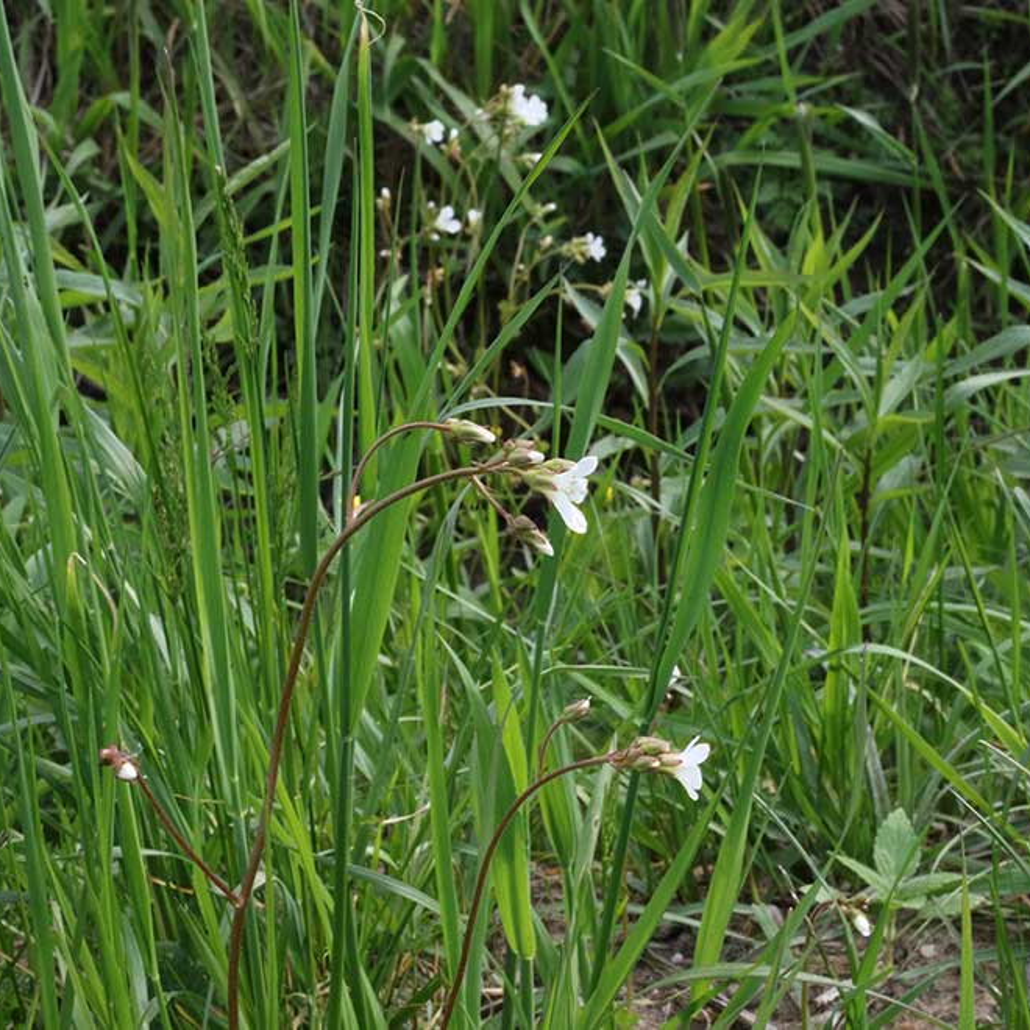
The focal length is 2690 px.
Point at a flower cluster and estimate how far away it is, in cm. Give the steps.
Location: (667, 760)
Edge pixels: (615, 752), (699, 767)
Apparent size = √((699 − 615)² + (767 − 752)²) = 85 px
Real size ≈ 2.8 cm
Distance = focal length × real size ÷ apparent size = 2690 × 2.8 ÷ 85 = 88.6 cm
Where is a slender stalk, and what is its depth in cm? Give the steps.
Location: (186, 845)
Edge pixels: (138, 777), (236, 904)
Apparent size = √((236 − 138)² + (904 − 777)²) = 160 px
Real size ≈ 5.3 cm
Distance = focal length × real size ÷ apparent size = 2690 × 5.3 ÷ 160 = 89.1 cm
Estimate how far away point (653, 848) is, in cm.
124.7
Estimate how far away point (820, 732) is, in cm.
126.2
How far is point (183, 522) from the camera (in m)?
0.934
